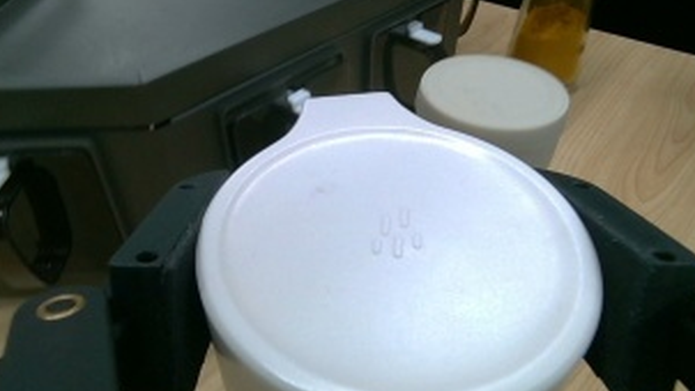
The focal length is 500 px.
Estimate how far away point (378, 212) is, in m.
0.078
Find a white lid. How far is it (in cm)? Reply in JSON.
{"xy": [401, 286], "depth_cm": 6.8}
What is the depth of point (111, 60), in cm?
28.4
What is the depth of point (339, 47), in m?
0.297
